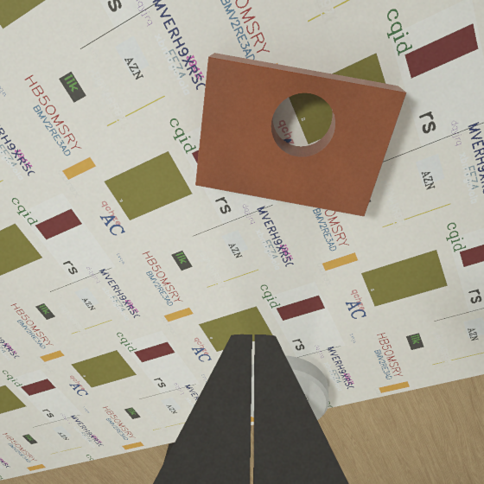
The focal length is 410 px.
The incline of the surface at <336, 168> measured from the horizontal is 0°.
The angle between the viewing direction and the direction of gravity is 31°.
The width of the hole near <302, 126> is 4.3 cm.
